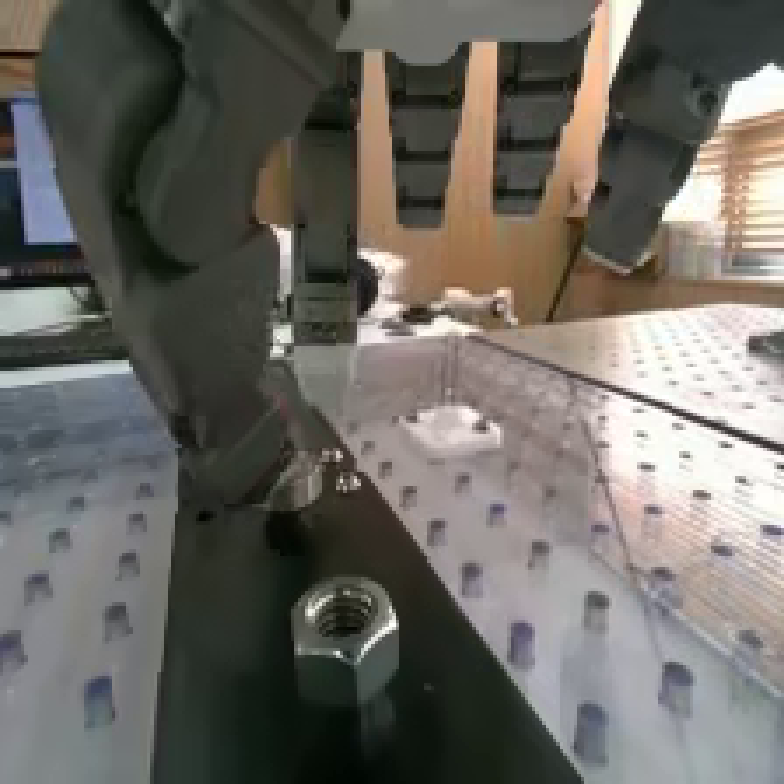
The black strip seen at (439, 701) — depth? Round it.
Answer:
Approx. 4 inches
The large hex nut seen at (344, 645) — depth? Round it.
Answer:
Approx. 3 inches
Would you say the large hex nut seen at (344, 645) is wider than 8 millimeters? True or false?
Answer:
True
